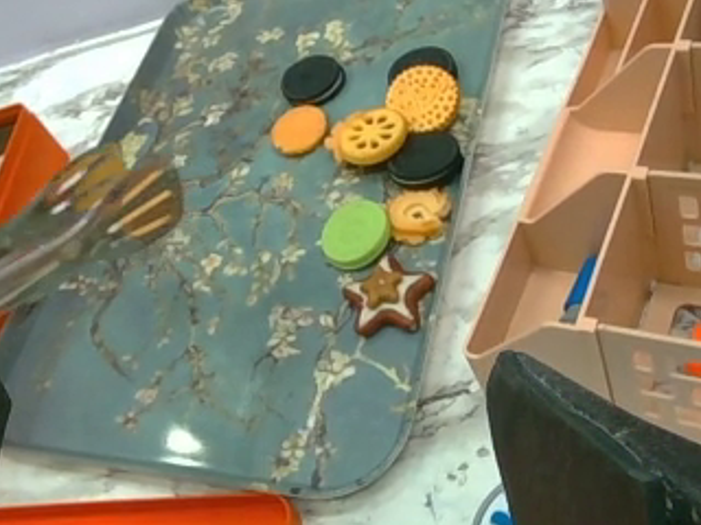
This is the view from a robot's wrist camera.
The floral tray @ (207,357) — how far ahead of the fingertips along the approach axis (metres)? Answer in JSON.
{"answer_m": 0.213}
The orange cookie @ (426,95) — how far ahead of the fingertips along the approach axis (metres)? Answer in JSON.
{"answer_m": 0.356}
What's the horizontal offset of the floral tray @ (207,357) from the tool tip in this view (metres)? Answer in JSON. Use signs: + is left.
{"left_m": 0.031}
